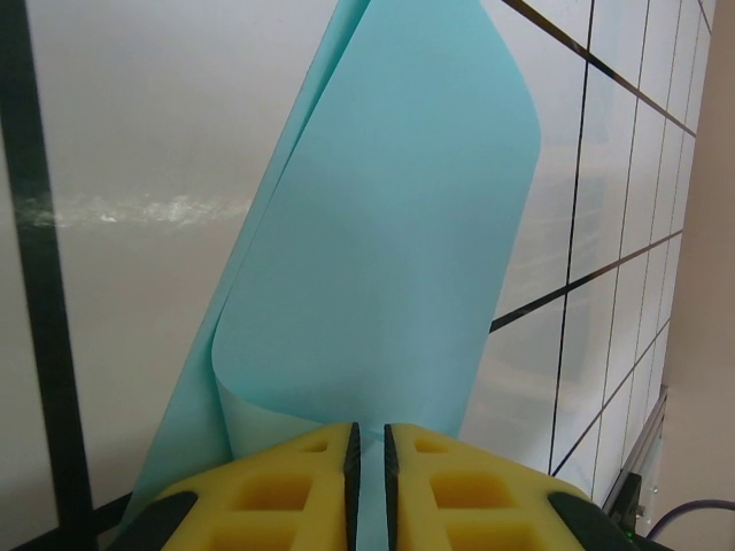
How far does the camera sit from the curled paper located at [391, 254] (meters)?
approximately 0.106 meters
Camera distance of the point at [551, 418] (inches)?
approximately 8.6 inches
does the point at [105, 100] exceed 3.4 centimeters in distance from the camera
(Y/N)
Y
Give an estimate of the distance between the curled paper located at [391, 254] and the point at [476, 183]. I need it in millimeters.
approximately 43 millimeters
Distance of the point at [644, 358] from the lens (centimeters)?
approximately 41.4 centimeters
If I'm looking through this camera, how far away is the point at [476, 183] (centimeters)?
approximately 13.1 centimeters
